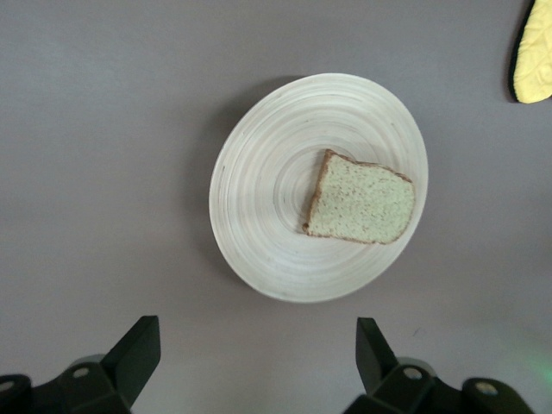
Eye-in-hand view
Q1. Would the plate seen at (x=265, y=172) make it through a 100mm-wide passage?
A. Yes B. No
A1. B

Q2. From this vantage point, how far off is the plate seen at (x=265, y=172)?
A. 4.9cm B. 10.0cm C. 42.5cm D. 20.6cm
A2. C

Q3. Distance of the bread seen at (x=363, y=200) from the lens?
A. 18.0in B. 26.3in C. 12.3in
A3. A

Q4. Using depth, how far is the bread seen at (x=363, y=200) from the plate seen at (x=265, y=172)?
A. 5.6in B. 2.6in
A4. A

